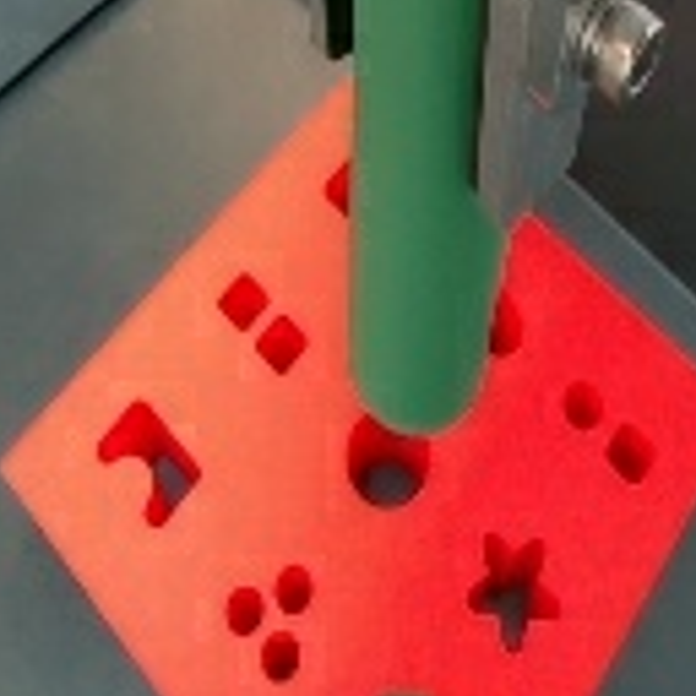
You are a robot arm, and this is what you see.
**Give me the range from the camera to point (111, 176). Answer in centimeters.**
roughly 48 cm

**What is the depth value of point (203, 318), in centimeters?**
roughly 39 cm

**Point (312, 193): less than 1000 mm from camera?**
yes

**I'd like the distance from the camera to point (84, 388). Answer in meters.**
roughly 0.38 m

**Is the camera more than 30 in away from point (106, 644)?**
no

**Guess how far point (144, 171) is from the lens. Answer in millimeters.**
roughly 482 mm

